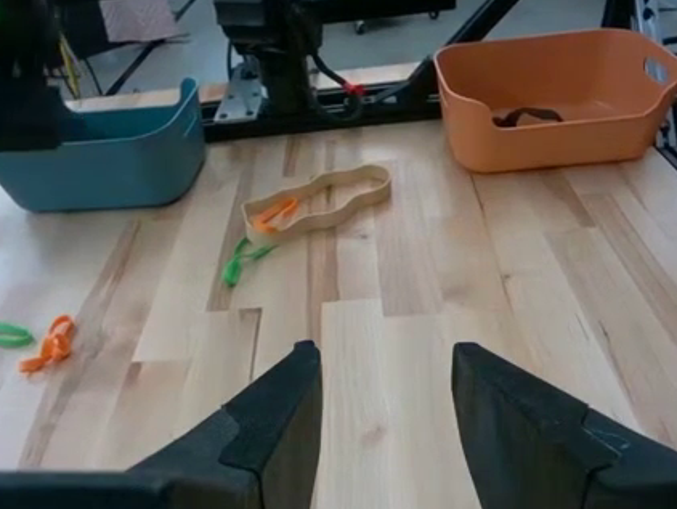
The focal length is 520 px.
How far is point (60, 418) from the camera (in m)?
0.326
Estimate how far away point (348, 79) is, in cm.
66.5
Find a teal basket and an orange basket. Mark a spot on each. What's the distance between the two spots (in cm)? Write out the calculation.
Teal basket: pixel (129, 158), depth ≈ 45.4 cm
Orange basket: pixel (573, 76), depth ≈ 54.5 cm
Difference in the image plane ≈ 44.4 cm
Depth difference = 54.5 - 45.4 = 9.1 cm
Total distance = √(difference in the image plane² + depth difference²) = √(44.4² + 9.1²) = 45.3 cm
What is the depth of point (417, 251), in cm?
41.3
